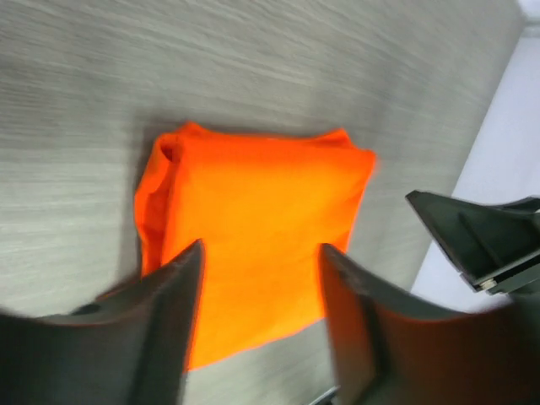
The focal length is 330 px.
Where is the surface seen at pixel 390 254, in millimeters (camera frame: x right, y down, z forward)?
(204, 86, 566)

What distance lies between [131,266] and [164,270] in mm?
150

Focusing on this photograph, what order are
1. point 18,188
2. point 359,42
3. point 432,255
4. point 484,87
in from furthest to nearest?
point 432,255
point 484,87
point 359,42
point 18,188

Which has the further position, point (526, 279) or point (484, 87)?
point (484, 87)

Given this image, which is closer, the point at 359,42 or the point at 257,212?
the point at 257,212

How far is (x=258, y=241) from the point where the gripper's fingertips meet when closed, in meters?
0.118

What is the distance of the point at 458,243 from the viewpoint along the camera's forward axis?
10.52 inches

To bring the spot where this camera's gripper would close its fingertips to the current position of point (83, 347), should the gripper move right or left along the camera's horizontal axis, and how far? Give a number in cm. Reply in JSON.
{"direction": "left", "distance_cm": 2.5}

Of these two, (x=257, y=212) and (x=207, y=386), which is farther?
(x=207, y=386)

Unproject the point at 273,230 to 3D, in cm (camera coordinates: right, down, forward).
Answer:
(0.2, 2.2, 27.3)

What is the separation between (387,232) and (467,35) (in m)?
0.294

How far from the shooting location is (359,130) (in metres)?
0.358

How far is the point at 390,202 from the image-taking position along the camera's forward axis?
48.3 cm

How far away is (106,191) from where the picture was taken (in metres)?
0.203

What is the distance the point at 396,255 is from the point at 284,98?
420 millimetres

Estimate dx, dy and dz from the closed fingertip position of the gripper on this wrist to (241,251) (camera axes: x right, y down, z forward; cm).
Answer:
(-1.9, 1.9, 11.0)

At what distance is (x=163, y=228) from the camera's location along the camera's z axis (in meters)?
0.220

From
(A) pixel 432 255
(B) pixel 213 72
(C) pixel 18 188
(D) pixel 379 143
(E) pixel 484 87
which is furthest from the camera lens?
(A) pixel 432 255

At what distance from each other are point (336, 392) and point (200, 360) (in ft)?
1.509

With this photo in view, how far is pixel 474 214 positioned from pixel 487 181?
1.561 ft

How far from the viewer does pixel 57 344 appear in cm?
4.7

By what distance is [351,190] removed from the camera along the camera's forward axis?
322 millimetres

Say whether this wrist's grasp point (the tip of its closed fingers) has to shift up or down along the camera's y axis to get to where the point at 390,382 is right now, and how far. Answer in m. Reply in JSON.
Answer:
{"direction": "down", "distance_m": 0.019}

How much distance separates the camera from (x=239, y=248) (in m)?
0.256

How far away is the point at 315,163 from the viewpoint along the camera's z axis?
10.72 inches

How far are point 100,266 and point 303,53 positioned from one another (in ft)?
0.716

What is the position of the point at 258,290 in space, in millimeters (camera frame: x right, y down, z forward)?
(-11, 77, 296)
